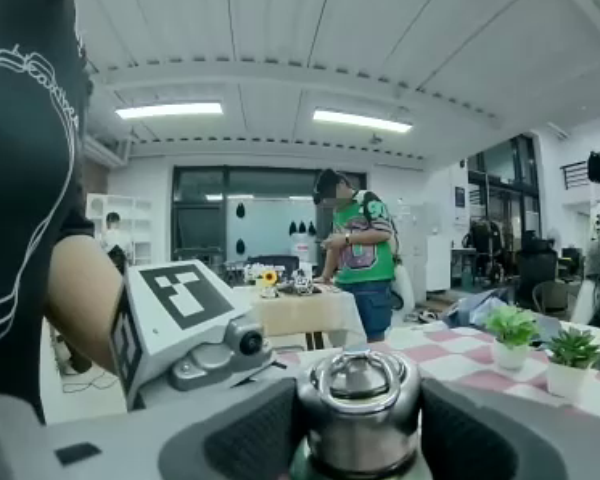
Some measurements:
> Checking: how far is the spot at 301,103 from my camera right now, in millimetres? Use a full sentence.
From where the picture was taken, the spot at 301,103 is about 2950 mm away.
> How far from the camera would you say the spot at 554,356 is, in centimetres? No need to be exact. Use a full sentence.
Measured from the camera, the spot at 554,356 is 17 cm away.
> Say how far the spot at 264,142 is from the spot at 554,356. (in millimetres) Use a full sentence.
A string stretched from the spot at 264,142 to the spot at 554,356 would measure 4421 mm.
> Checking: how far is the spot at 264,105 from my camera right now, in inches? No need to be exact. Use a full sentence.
From the viewpoint of this photo, the spot at 264,105 is 118 in away.
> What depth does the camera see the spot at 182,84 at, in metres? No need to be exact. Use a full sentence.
In camera coordinates, the spot at 182,84 has a depth of 2.50 m.
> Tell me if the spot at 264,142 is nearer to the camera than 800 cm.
Yep.
